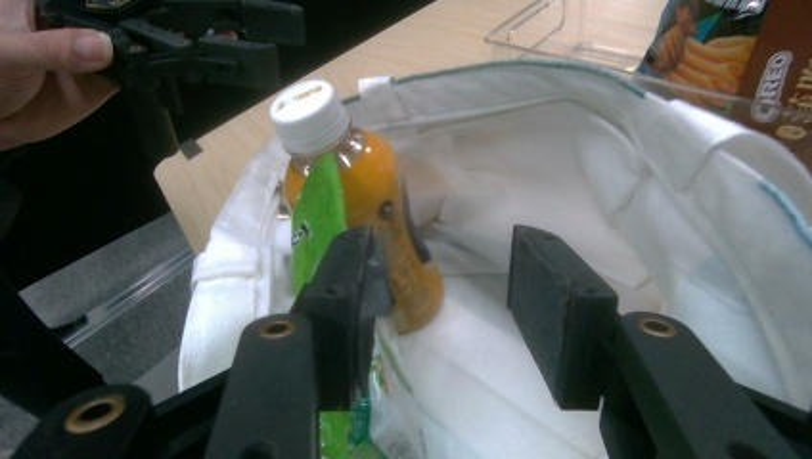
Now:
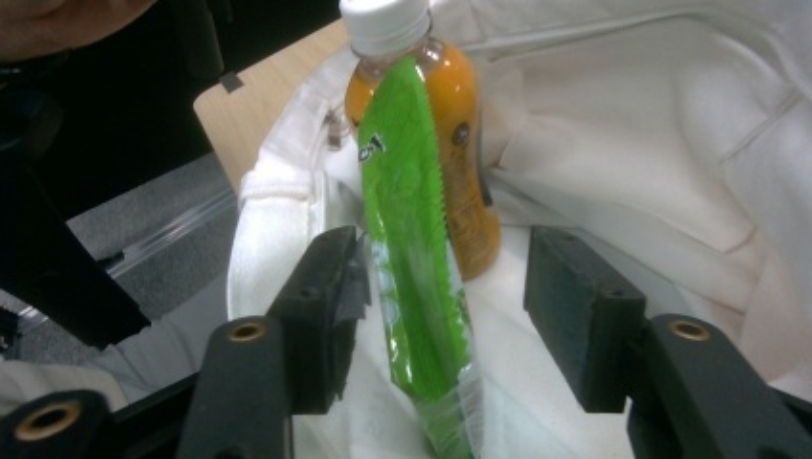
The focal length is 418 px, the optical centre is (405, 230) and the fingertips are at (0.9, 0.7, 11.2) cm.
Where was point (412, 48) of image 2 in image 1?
[336, 143]
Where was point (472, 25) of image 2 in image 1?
[397, 106]
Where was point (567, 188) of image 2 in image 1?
[500, 237]
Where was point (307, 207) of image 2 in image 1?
[253, 284]
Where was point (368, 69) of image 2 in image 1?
[299, 164]
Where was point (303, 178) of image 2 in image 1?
[251, 256]
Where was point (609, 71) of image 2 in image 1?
[522, 137]
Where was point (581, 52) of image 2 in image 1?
[496, 121]
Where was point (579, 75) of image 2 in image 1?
[499, 139]
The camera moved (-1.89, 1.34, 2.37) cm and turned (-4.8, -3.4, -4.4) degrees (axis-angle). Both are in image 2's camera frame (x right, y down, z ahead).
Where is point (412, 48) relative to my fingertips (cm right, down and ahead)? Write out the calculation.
Match in image 1: (336, 143)
Lens distortion: small
With the camera's turn undone = (336, 143) rotated by (4.8, 3.4, 4.4) degrees = (368, 102)
Parallax in y = 102 - 48 = 54 px
Pixels from centre = 102 - 230 = -128 px
Depth = (focal length * move down - pixels from centre * move ahead) / parallax = (418 * 1.34 - (-128) * 2.37) / 54 = (560.12 - (-303.36)) / 54 = 863.48 / 54 = 16.0 cm
Right of the camera = (x - centre x) * depth / focal length = (412 - 405) * 16.0 / 418 = 0.3 cm
Down from the camera = (y - centre y) * depth / focal length = (48 - 230) * 16.0 / 418 = -7.0 cm
Offset = (right, down, depth) - fingertips = (0.3, -7.0, 16.0) - (0.9, 0.7, 11.2) = (-0.6, -7.7, 4.8) cm
Would the fingertips close on that exact spot? no
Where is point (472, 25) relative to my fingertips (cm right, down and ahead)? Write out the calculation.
Match in image 1: (397, 106)
Lens distortion: small
With the camera's turn undone = (397, 106) rotated by (4.8, 3.4, 4.4) degrees = (433, 67)
Parallax in y = 67 - 25 = 42 px
Pixels from centre = 67 - 230 = -163 px
Depth = (focal length * move down - pixels from centre * move ahead) / parallax = (418 * 1.34 - (-163) * 2.37) / 42 = (560.12 - (-386.31)) / 42 = 946.43 / 42 = 22.5 cm
Right of the camera = (x - centre x) * depth / focal length = (472 - 405) * 22.5 / 418 = 3.6 cm
Down from the camera = (y - centre y) * depth / focal length = (25 - 230) * 22.5 / 418 = -11.0 cm
Offset = (right, down, depth) - fingertips = (3.6, -11.0, 22.5) - (0.9, 0.7, 11.2) = (2.7, -11.7, 11.3) cm
Would the fingertips close on that exact spot? no
